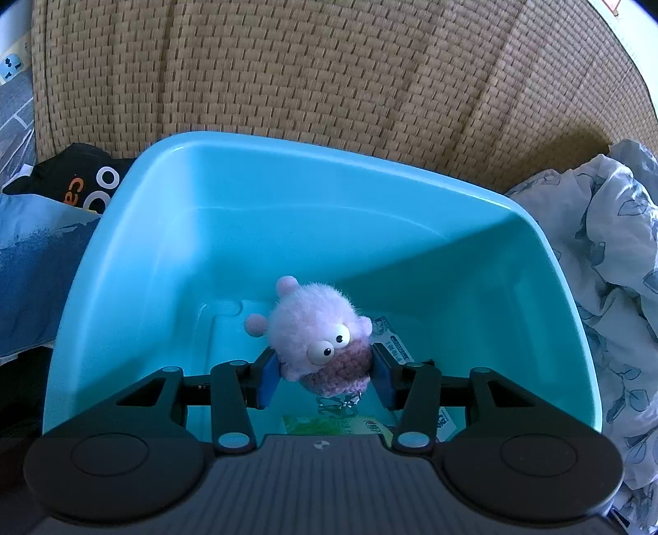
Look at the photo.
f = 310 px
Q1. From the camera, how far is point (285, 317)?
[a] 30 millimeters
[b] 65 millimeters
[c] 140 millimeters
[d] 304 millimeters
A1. [c] 140 millimeters

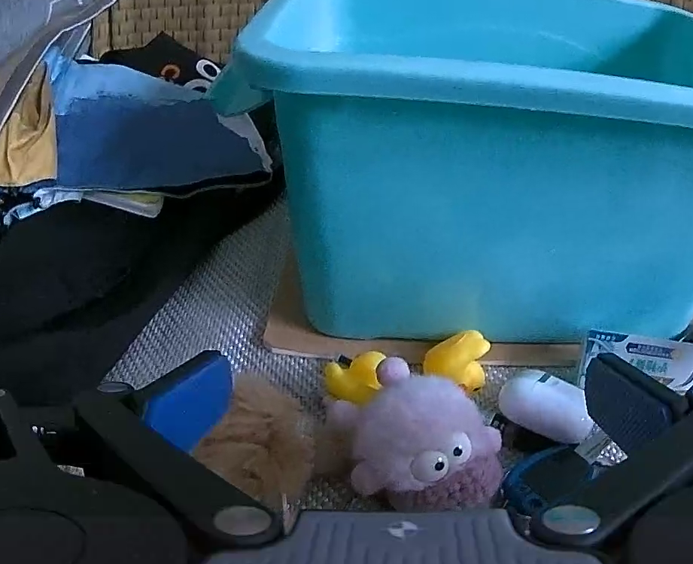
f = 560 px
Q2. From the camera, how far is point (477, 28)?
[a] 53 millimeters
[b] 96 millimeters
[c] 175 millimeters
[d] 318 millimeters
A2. [d] 318 millimeters

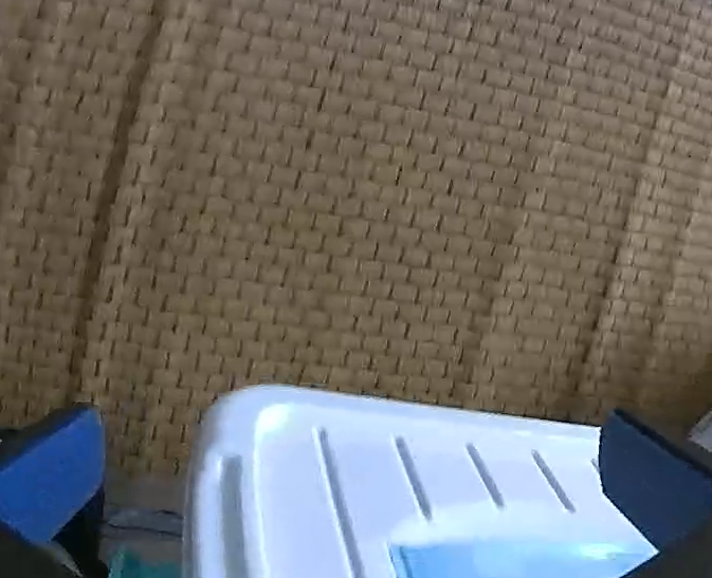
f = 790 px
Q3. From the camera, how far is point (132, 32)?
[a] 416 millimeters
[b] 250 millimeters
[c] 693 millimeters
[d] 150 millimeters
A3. [a] 416 millimeters

